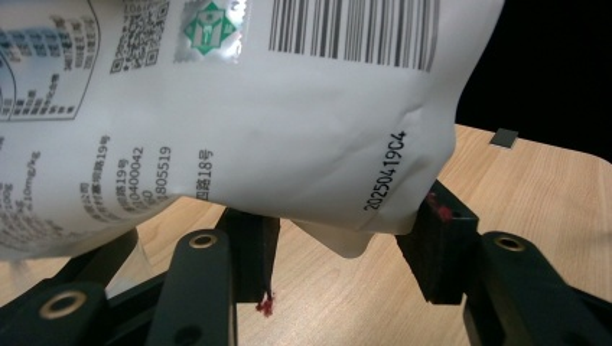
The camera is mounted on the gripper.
How far into the scene is the white pouch at (238, 108), counting from the camera? Report lengths in inches.
That's 2.5in.
What's the range from the camera to the surface at (241, 92)? Report lengths in inches.
Approximately 2.5in.
From the camera, how far is the surface at (358, 202)? Report lengths in inches.
The depth is 2.7in.
Let me check the distance from the white pouch at (238, 108) to the surface at (386, 139). Report lengths in inches.
Somewhere around 1.2in.
Range to the surface at (396, 212)? Report lengths in inches.
Roughly 2.9in.
From the surface at (234, 260), how far is the surface at (241, 92)? Report lengths in inches.
My estimate is 1.5in.
